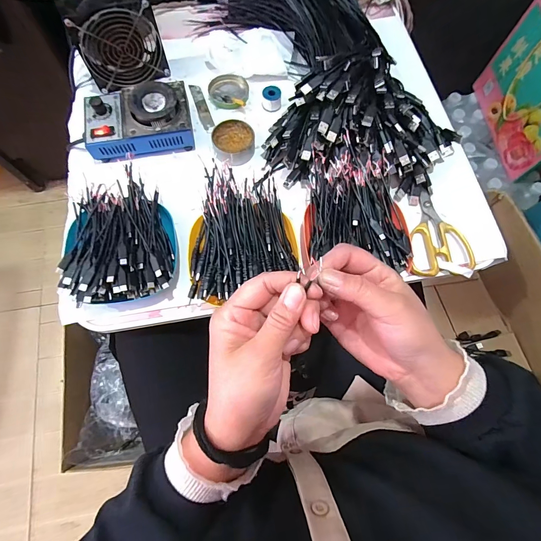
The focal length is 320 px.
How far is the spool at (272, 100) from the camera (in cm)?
51.6
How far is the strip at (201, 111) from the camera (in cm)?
52.6
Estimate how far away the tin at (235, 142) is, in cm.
48.9
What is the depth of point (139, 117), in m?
0.45
